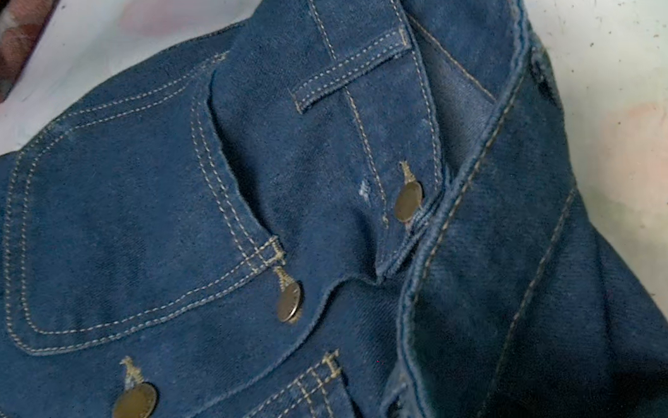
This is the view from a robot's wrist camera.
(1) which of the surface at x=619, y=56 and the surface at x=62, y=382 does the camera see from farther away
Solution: surface at x=62, y=382
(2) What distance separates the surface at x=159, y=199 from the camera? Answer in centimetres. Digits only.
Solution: 25.1
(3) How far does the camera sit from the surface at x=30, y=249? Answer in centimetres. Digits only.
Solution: 28.1
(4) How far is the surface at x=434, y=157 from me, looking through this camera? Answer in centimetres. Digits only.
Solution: 17.5
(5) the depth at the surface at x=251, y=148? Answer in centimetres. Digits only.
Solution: 23.0
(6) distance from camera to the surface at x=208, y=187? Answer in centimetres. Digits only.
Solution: 23.3
